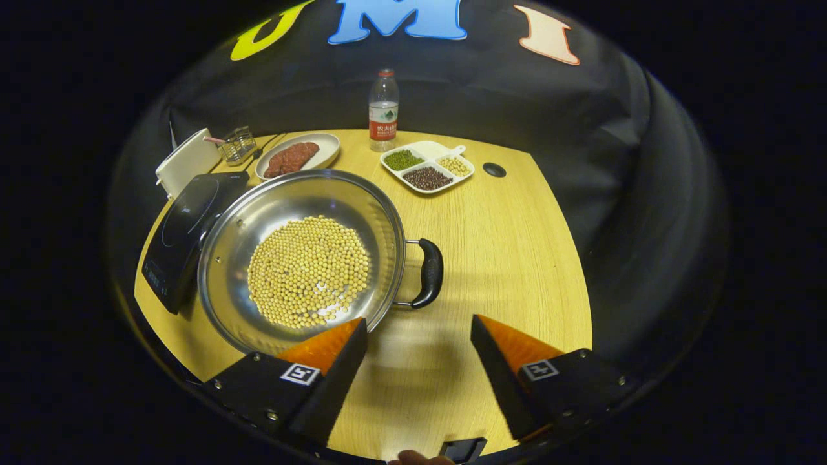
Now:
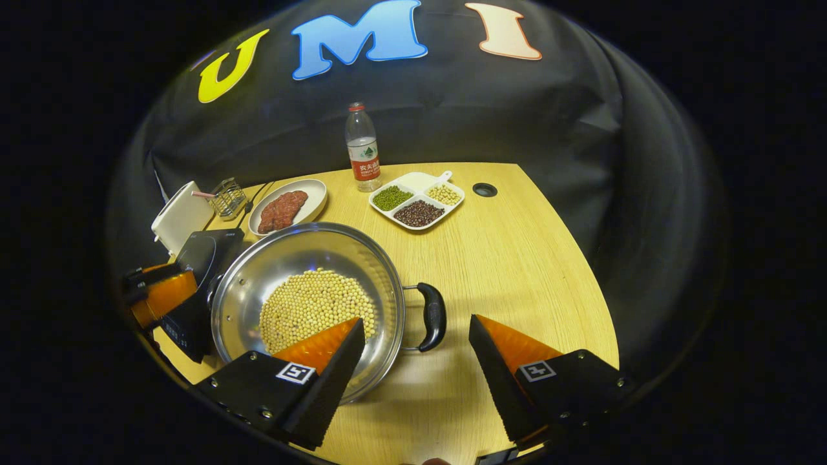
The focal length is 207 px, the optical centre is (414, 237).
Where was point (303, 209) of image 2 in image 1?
[312, 159]
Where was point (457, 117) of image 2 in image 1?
[482, 98]
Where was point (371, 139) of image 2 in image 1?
[393, 103]
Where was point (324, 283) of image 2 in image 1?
[323, 231]
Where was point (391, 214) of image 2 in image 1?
[401, 175]
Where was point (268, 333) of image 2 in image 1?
[255, 279]
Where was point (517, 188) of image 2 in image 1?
[525, 175]
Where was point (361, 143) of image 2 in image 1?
[383, 106]
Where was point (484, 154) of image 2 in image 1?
[500, 138]
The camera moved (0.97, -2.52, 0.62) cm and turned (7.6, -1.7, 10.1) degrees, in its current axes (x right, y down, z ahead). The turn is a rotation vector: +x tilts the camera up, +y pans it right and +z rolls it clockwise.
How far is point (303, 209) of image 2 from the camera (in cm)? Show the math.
Same point in image 1: (312, 159)
Lens distortion: too large to triangulate
Depth by eye ≈ 42.5 cm
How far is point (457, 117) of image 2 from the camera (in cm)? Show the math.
Same point in image 1: (482, 98)
Lens distortion: too large to triangulate
Depth by eye ≈ 43.3 cm
